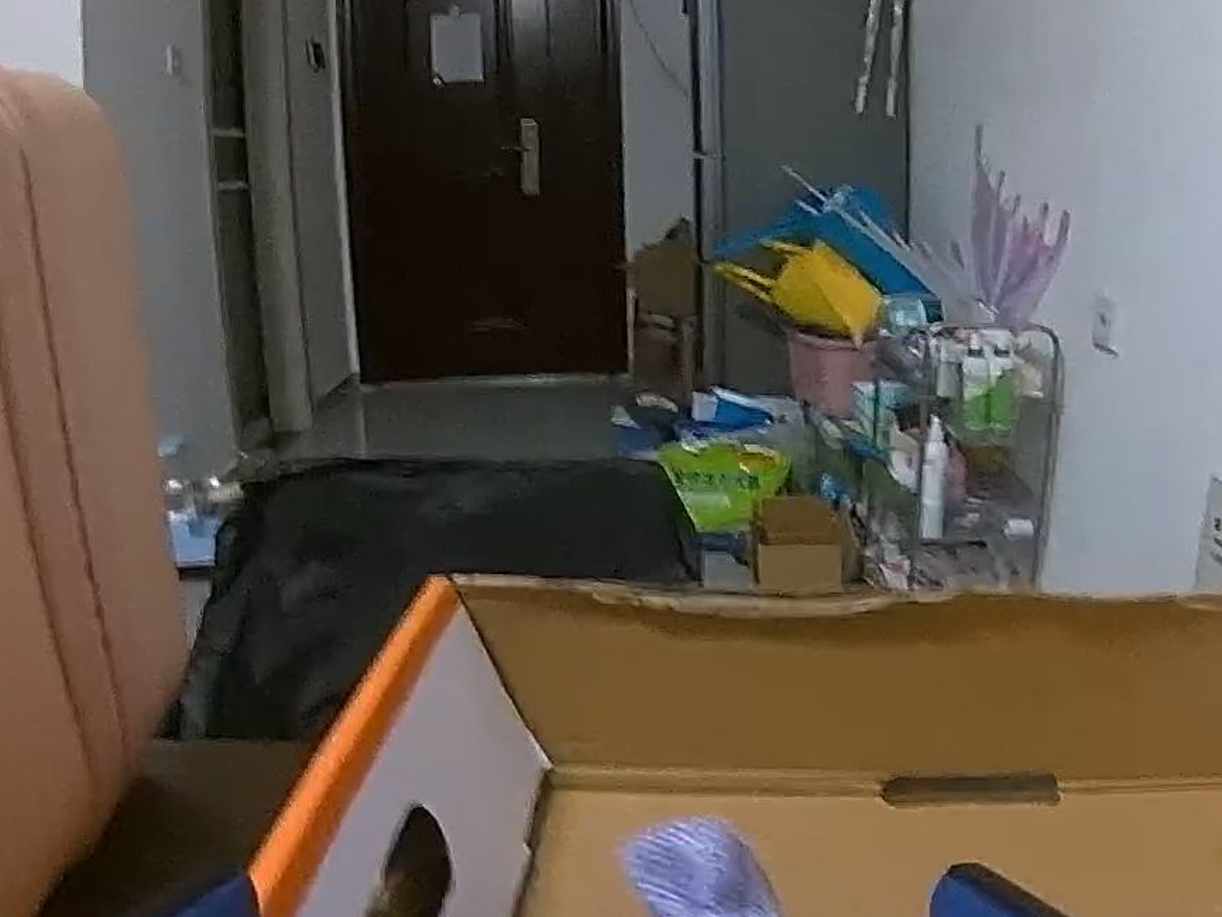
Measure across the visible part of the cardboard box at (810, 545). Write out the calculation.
Physical span ≈ 18.9 cm
Edge pixels: (754, 545), (853, 545)
Span in the image = 853 - 754 = 99 px
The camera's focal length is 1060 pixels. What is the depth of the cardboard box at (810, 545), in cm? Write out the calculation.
Depth = focal length * physical span / span in the image = 1060 * 18.9 / 99 = 202.4 cm
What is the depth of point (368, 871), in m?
0.207
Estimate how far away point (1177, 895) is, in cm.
26.2
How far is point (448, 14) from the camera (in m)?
3.829
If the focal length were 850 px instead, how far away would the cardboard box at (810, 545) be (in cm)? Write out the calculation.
Depth = focal length * physical span / span in the image = 850 * 18.9 / 99 = 162.3 cm
